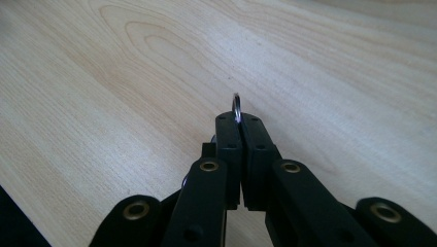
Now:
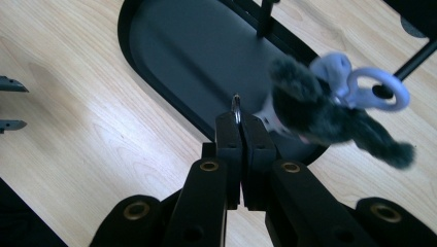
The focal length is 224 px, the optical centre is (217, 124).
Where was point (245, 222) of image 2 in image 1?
[350, 90]
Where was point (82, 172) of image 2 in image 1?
[40, 51]
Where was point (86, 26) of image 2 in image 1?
out of view
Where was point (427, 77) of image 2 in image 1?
out of view
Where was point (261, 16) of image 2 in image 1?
out of view
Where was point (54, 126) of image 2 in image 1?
out of view
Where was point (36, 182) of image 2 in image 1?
out of view
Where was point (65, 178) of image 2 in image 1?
[10, 64]
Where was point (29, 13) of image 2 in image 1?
out of view
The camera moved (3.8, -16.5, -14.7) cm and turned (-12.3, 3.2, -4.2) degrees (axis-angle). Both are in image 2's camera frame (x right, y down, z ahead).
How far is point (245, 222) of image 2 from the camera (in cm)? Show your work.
In image 1: (350, 90)
Lens distortion: small
Corrected for the turn = (350, 90) rotated by (12.3, -3.2, 4.2) degrees = (344, 50)
Parallax in y = 50 - 222 = -172 px
Pixels from centre = 50 - 124 = -74 px
Depth = (focal length × move down - pixels from centre × move ahead) / parallax = (224 × (-16.5) - (-74) × (-14.7)) / (-172) = (-3696 - 1087.8) / (-172) = -4783.8 / (-172) = 27.8 cm
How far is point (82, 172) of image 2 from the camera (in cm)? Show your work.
In image 1: (40, 51)
Lens distortion: small
Corrected for the turn = (40, 51) rotated by (12.3, -3.2, 4.2) degrees = (6, -29)
Parallax in y = -29 - 172 = -201 px
Pixels from centre = -29 - 124 = -153 px
Depth = (focal length × move down - pixels from centre × move ahead) / parallax = (224 × (-16.5) - (-153) × (-14.7)) / (-201) = (-3696 - 2249.1) / (-201) = -5945.1 / (-201) = 29.6 cm
